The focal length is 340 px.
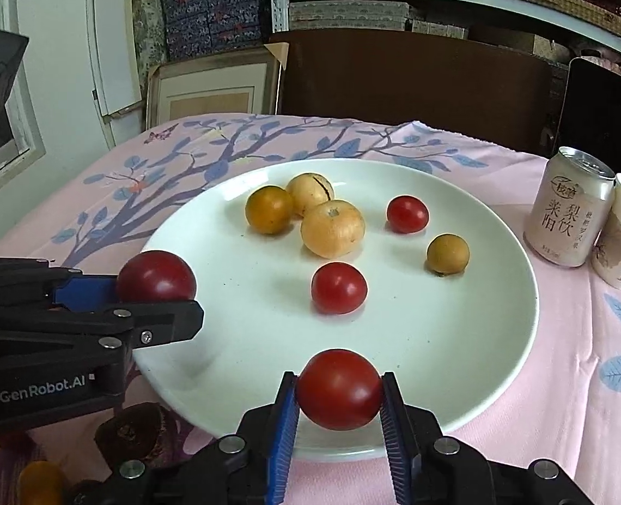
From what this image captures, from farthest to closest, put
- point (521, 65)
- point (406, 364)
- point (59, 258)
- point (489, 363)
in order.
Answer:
point (521, 65), point (59, 258), point (406, 364), point (489, 363)

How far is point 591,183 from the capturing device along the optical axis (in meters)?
0.18

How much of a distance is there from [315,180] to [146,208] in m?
0.19

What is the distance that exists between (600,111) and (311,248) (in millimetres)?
907

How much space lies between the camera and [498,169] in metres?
0.35

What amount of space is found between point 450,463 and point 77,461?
19.0 cm

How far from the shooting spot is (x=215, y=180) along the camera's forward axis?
35.7 centimetres

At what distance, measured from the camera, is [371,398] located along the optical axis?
103 millimetres

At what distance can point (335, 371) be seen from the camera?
0.346 feet

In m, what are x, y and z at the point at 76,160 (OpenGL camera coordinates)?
(-0.938, 0.401, -1.074)

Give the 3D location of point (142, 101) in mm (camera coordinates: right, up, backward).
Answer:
(-750, 691, -1254)

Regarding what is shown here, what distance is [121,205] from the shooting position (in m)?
0.34

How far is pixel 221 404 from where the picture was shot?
5.64 inches

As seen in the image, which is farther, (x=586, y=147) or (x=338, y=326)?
(x=586, y=147)

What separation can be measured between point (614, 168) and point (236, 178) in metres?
0.96

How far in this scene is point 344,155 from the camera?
37.5 centimetres

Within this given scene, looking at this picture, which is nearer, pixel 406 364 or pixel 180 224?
pixel 406 364
